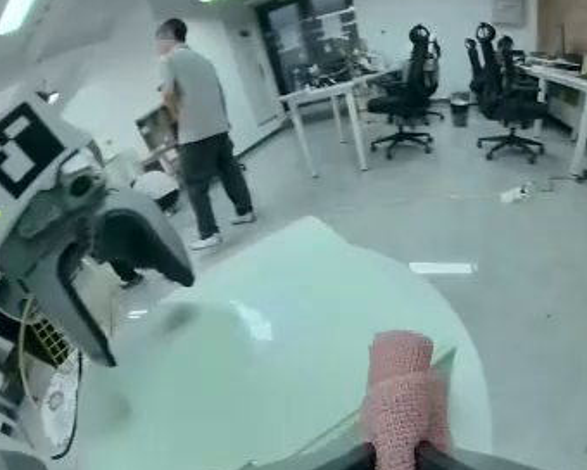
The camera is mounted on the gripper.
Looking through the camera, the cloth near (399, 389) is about 83 mm away.
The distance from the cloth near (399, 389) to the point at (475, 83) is 4774 mm.
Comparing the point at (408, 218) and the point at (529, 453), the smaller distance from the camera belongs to the point at (529, 453).
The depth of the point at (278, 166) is 3352 mm.
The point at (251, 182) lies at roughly 3241 mm from the camera.
